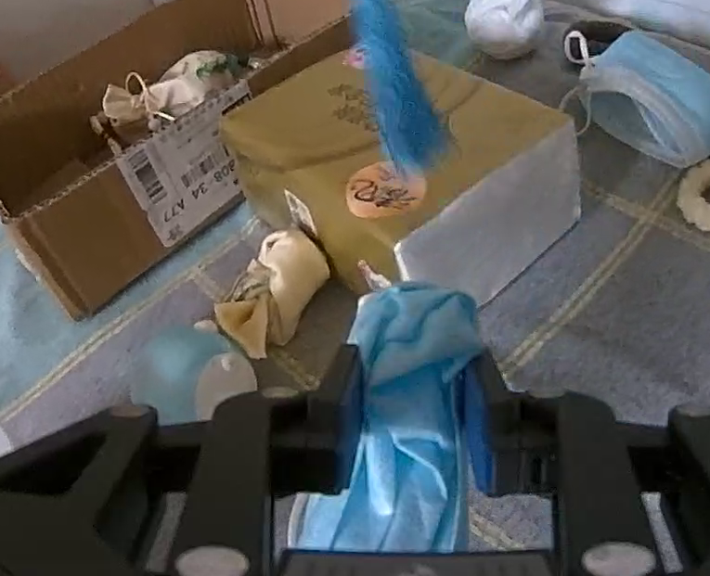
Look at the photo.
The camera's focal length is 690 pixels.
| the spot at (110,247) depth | 31.3 centimeters |
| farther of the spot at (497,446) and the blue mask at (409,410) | the blue mask at (409,410) |
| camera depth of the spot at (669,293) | 25.9 centimeters |
